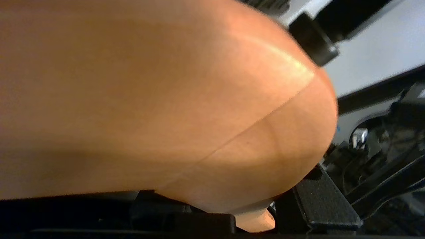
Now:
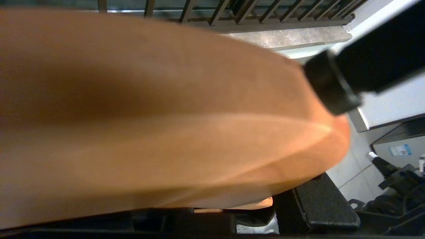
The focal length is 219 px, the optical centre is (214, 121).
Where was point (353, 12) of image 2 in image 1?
[285, 3]
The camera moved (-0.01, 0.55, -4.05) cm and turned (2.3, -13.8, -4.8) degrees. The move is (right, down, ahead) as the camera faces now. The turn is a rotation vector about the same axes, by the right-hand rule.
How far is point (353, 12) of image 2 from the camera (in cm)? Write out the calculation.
In image 1: (285, 3)
Lens distortion: small
With the camera's turn undone = (285, 3) rotated by (-2.3, 13.8, 4.8) degrees = (358, 10)
Parallax in x = 358 - 353 = 5 px, too small to triangulate
Estimated depth ≈ 122.9 cm
